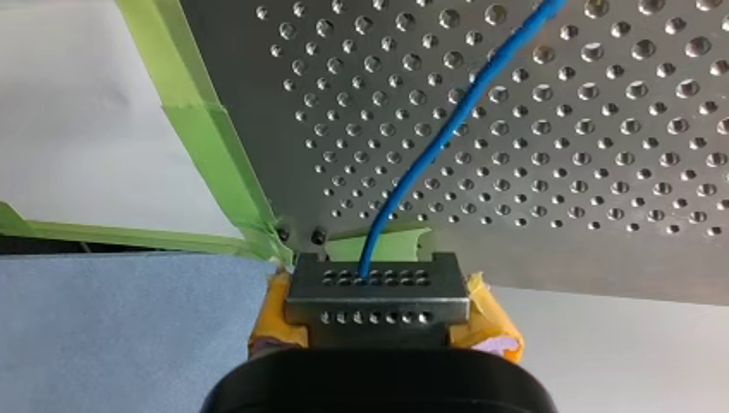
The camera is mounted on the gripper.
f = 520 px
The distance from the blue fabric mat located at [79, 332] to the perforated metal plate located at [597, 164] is 52.1 centimeters.
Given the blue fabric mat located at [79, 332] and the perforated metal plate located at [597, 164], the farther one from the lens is the blue fabric mat.
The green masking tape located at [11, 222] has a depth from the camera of 50.6 centimeters.
